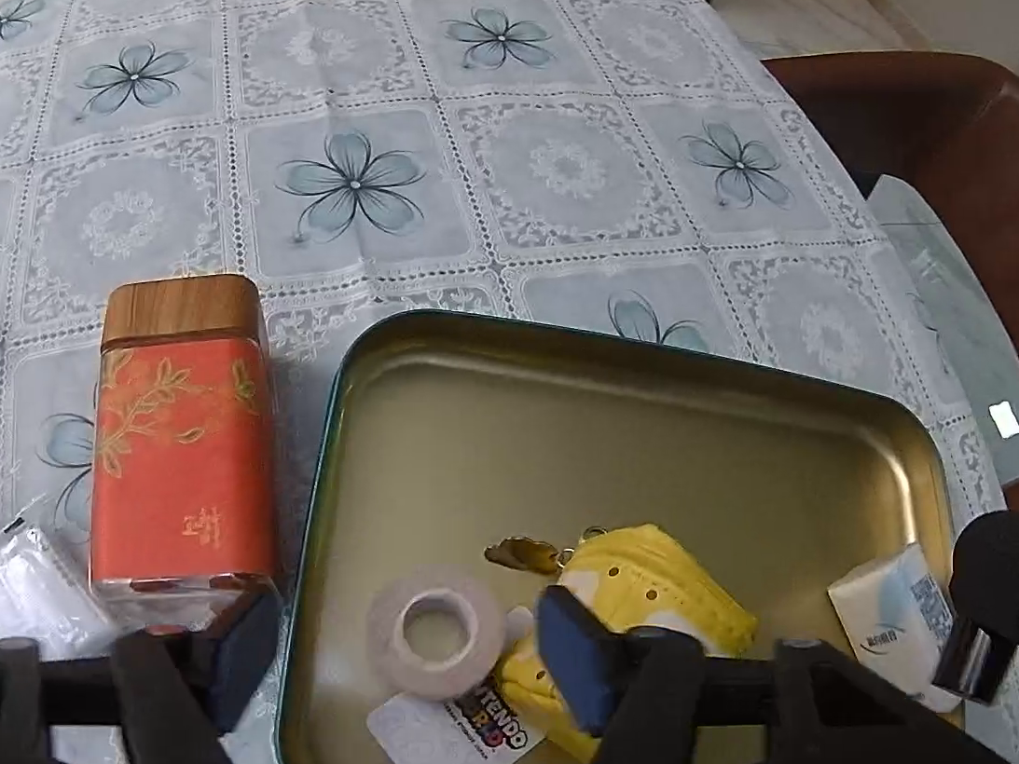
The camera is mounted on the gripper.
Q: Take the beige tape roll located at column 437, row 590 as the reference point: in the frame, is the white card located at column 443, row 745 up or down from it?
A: down
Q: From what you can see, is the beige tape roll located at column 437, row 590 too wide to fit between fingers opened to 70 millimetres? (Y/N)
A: N
